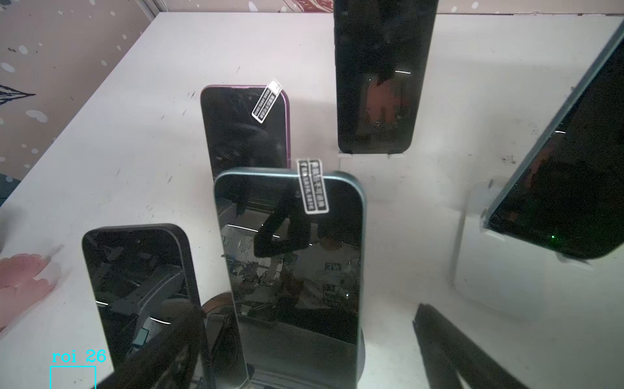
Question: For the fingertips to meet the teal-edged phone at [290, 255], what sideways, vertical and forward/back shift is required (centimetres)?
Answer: left 1 centimetre, up 1 centimetre, forward 2 centimetres

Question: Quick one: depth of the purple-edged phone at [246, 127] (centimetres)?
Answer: about 17 centimetres

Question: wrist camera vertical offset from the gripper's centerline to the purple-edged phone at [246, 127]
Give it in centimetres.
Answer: up 5 centimetres

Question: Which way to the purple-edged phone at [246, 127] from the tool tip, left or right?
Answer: left

